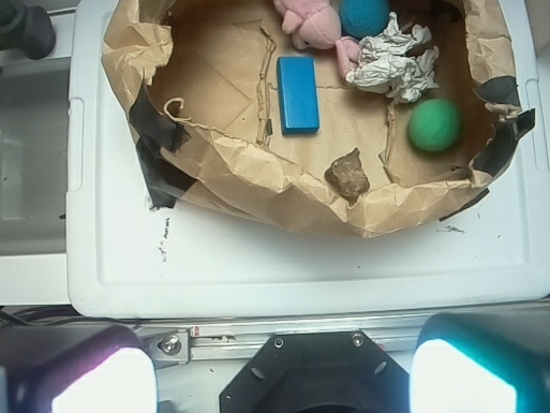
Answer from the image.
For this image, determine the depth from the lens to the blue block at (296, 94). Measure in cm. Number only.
29.6

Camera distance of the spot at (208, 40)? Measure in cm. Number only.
30.8

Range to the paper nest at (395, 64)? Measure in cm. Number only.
26.9

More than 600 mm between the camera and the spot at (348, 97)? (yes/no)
No.

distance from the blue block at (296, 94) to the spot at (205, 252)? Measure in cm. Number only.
15.1

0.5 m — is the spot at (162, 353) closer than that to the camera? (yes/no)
Yes.

